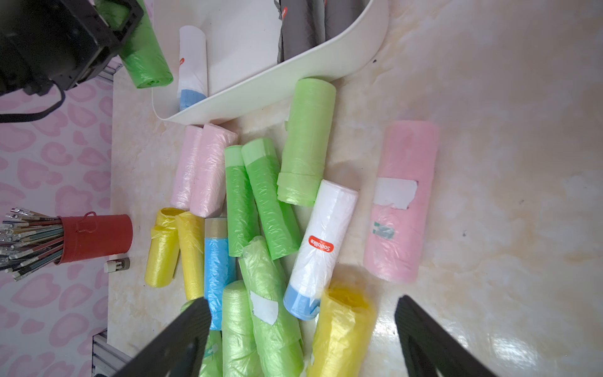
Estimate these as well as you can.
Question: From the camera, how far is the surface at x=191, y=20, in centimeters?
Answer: Roughly 40.2 cm from the viewpoint.

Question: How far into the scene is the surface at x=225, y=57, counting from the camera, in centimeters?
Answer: 37.3 cm from the camera.

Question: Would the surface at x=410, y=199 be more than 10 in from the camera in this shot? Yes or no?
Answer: no

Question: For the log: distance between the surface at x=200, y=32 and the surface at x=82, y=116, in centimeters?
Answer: Around 51.9 cm.

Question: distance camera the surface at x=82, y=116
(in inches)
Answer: Looks like 24.4 in.

